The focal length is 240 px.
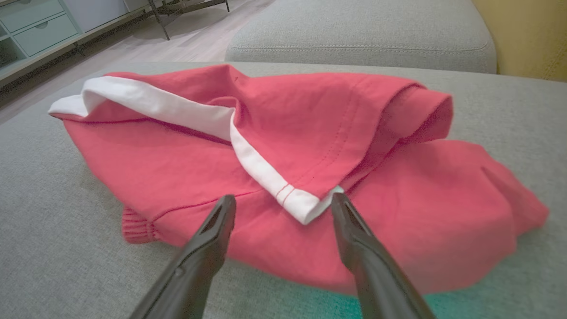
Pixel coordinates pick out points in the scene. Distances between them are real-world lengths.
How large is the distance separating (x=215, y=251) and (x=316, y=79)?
0.324ft

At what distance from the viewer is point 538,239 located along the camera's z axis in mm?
116

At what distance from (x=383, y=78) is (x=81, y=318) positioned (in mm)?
209

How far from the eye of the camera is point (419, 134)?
119 millimetres

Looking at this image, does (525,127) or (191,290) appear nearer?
(191,290)

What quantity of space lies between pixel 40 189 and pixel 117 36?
105.66 inches

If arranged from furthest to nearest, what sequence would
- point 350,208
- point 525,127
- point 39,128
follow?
point 39,128
point 525,127
point 350,208

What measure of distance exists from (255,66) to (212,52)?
4.561ft

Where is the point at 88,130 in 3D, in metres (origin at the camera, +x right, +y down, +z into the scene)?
(-0.141, -0.021, 0.168)

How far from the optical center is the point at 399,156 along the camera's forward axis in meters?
0.125

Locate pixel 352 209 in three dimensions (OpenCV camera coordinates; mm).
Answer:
(27, 20, 92)

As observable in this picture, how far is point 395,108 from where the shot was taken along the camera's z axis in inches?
4.32

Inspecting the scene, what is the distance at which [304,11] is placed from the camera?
558mm

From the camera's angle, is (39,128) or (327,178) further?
(39,128)

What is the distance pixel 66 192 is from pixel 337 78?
0.775 ft

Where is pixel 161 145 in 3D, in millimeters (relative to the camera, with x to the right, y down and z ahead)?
(-81, -9, 157)

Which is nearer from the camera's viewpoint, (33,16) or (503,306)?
(503,306)

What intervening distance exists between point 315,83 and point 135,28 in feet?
9.775

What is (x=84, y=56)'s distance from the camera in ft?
6.360

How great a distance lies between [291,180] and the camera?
117 millimetres

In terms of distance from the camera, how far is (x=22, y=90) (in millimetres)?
1616

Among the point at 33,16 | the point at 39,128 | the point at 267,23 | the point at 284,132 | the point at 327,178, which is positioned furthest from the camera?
the point at 33,16

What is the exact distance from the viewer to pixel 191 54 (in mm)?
1573
